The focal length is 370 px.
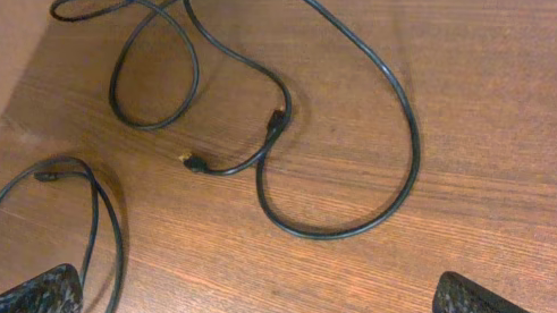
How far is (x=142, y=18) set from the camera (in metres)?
0.464

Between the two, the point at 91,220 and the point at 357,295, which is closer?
the point at 357,295

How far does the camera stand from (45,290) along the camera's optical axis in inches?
3.01

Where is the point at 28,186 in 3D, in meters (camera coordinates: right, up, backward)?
(-0.291, -0.035, -0.415)

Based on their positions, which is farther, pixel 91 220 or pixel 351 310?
pixel 91 220

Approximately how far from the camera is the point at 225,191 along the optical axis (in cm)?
33.8

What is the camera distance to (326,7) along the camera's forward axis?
382 mm

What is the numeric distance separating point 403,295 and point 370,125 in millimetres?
138

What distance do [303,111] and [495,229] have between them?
0.589 ft

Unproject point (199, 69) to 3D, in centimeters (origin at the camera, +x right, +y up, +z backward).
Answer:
(-8.6, 9.4, -39.8)

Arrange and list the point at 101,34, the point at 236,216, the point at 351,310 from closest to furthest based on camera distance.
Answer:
1. the point at 351,310
2. the point at 236,216
3. the point at 101,34

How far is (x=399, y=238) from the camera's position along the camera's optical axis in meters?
0.280

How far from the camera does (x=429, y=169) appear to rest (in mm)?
292

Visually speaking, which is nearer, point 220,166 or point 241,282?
point 241,282

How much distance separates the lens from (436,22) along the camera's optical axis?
0.338 metres

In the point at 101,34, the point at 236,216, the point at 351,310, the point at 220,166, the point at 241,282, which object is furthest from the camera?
the point at 101,34

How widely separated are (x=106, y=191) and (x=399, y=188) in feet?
0.949

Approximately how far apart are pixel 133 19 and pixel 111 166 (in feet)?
0.666

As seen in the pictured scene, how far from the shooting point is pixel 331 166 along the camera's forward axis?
31.7 centimetres

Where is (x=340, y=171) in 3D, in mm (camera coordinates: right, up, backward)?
(52, -13, -312)

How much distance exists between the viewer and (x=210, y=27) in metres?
0.421

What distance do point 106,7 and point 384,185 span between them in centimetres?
44.2

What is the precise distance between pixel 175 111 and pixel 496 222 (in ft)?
1.012
